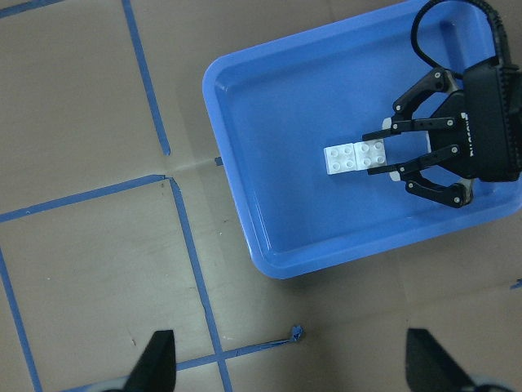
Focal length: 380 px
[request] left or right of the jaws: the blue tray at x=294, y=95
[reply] right
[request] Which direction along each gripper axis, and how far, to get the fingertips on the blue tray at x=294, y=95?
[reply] 0.9 in right, 5.7 in up and 12.5 in forward
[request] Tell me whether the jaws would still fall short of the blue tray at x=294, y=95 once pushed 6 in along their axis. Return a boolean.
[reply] true
